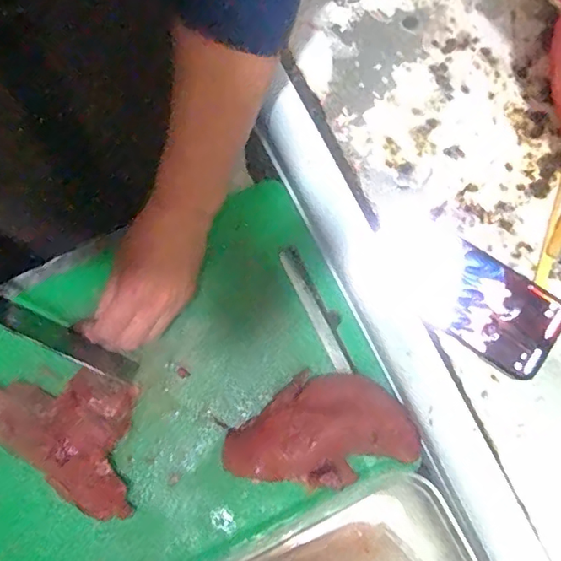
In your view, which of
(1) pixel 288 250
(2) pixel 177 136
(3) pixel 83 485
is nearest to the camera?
(2) pixel 177 136

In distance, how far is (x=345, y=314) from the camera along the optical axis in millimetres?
540

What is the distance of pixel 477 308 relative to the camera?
45.0 centimetres

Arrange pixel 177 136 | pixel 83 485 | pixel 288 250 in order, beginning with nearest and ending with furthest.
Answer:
pixel 177 136
pixel 83 485
pixel 288 250

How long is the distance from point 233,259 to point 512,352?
0.895ft

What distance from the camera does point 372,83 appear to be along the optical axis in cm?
51.0

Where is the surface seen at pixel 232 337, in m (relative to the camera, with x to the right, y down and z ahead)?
(-0.048, 0.057, 0.530)

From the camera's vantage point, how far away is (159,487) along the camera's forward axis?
494mm

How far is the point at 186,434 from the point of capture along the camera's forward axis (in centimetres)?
50.5

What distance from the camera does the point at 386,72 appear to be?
0.516 meters

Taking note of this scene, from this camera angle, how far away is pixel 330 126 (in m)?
0.499

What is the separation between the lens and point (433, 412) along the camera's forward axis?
1.482 feet

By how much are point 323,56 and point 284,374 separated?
0.314 meters

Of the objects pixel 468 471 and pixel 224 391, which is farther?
pixel 224 391

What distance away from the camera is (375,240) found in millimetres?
471

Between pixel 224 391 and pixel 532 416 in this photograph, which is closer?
pixel 532 416

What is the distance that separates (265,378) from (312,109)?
0.862 feet

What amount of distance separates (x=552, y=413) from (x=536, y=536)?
9.8 centimetres

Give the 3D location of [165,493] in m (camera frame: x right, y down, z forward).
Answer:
(-0.108, 0.199, 0.492)

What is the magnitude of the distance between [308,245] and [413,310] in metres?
0.140

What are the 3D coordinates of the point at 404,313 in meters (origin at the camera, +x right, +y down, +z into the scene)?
(0.107, 0.029, 0.461)

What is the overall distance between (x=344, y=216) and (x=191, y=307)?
0.586 ft

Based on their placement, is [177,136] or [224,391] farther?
[224,391]
